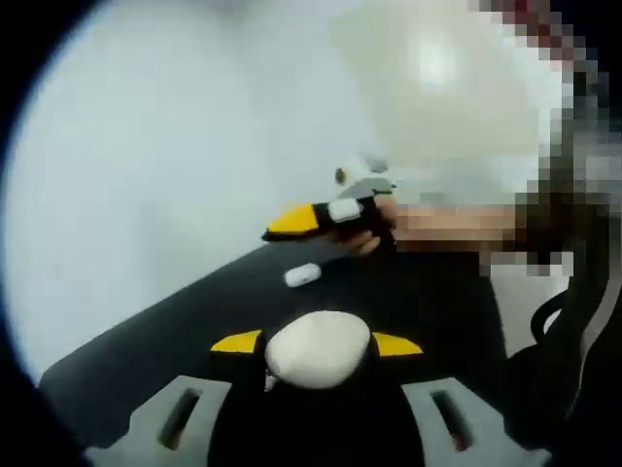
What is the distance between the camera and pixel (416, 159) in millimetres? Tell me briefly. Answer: Roughly 588 millimeters.
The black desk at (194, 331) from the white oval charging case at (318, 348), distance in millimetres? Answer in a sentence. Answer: I'd say 252 millimeters.
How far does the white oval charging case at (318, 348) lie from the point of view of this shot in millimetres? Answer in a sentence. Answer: It's roughly 88 millimeters from the lens.
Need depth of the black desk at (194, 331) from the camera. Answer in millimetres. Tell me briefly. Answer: Depth: 242 millimeters.
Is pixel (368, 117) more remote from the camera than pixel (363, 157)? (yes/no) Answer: yes
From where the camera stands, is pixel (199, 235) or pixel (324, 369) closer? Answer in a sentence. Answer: Pixel (324, 369) is the nearer one.
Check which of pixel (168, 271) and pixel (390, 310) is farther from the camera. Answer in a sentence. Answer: I'd go with pixel (168, 271).
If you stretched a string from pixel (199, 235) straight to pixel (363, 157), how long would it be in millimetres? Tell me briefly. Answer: 559 millimeters or so.
